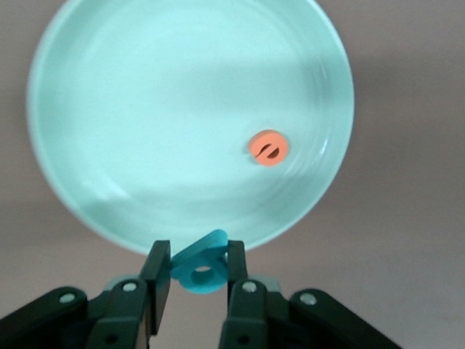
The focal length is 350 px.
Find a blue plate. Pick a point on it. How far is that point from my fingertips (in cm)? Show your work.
Where the fingertips would meet: at (200, 262), depth ≈ 16.4 cm
Blue plate: at (189, 50), depth ≈ 21.8 cm
Forward = object depth - fingertip depth = 21.8 - 16.4 = 5.4 cm
Right of the fingertips ≈ -1.0 cm
Down from the fingertips ≈ -11.4 cm
Straight-line distance = √(forward² + right² + down²) = √(5.4² + (-1.0)² + (-11.4)²) = 12.7 cm
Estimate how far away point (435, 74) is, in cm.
24.3
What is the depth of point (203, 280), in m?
0.153
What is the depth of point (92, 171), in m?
0.234
